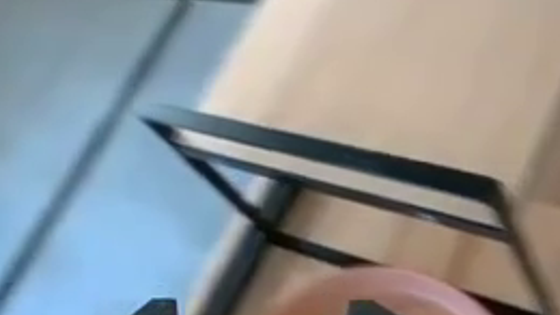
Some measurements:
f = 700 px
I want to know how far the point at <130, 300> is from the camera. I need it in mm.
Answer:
1684 mm.
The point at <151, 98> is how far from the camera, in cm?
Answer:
209.9 cm.
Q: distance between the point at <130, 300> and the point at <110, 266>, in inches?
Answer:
5.4 in.
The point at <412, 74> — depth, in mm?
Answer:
368 mm.
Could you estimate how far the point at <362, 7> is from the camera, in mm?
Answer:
411 mm.
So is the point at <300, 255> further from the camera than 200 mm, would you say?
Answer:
Yes.
